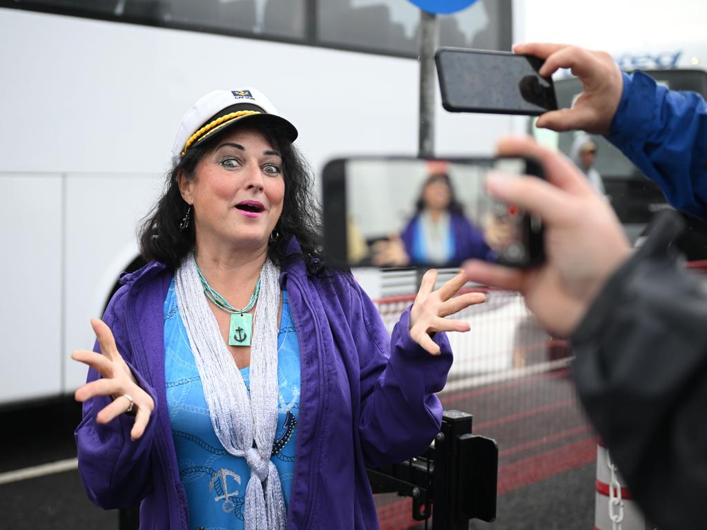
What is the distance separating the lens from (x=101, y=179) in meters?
5.42

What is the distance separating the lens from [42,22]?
516 centimetres

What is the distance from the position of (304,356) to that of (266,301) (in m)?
0.23

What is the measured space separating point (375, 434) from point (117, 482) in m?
0.64

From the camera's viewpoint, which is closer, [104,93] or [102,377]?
[102,377]

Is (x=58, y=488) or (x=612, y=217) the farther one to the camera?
(x=58, y=488)

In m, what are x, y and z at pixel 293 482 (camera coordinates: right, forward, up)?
(-0.15, 1.91, -0.54)

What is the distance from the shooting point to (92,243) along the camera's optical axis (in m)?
5.43

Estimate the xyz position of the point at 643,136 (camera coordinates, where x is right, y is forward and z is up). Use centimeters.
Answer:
(52, 137, 23)

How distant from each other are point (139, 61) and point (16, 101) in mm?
926

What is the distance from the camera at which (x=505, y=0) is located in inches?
289

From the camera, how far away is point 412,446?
78.1 inches

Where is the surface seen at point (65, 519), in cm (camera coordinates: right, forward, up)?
(-161, 429, -142)

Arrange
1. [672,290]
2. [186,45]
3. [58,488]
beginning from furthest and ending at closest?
[186,45] → [58,488] → [672,290]

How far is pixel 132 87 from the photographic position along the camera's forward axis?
18.2 feet

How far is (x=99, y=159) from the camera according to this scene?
17.8ft

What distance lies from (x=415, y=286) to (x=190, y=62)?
9.27 ft

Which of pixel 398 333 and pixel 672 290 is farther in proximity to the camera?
pixel 398 333

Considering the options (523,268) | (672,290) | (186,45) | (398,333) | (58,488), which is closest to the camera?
(672,290)

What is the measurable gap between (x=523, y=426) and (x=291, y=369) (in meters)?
3.83

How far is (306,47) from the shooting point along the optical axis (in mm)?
6219

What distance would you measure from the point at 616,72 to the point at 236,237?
1.16m

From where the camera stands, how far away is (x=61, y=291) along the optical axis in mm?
5348
